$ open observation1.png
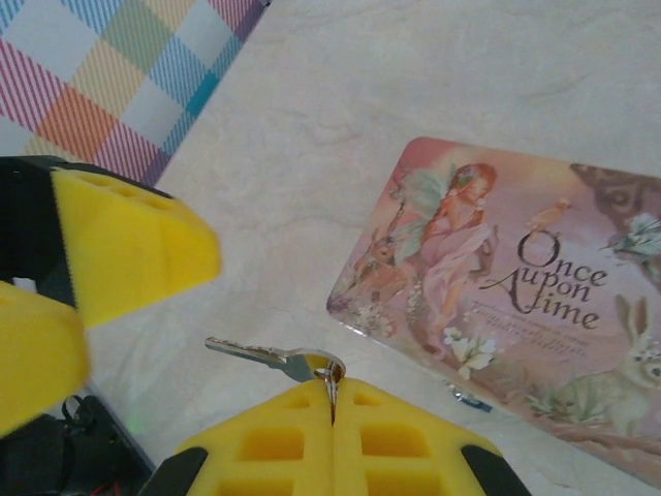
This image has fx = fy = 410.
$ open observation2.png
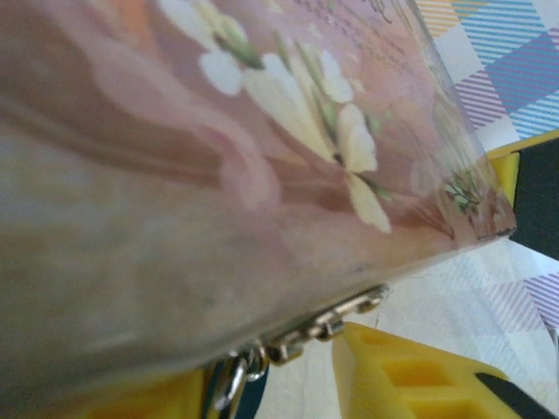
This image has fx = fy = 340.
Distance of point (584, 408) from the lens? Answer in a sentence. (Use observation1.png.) From the lens, point (584, 408) is about 23.8 centimeters away.
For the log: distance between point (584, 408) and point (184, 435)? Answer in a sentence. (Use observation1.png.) Measured point to point, point (584, 408) and point (184, 435) are 41.2 centimeters apart.
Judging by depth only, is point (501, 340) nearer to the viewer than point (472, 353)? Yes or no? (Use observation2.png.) no
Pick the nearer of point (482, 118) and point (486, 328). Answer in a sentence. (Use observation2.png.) When point (482, 118) and point (486, 328) are compared by distance to the camera, the closer is point (486, 328).
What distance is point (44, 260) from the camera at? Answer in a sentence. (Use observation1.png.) The depth of point (44, 260) is 14.5 centimeters.
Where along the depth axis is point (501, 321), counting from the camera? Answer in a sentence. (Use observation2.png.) The z-distance from the camera to point (501, 321) is 36.2 centimeters.
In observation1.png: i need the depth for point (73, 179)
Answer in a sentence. Point (73, 179) is at a depth of 13.6 centimeters.
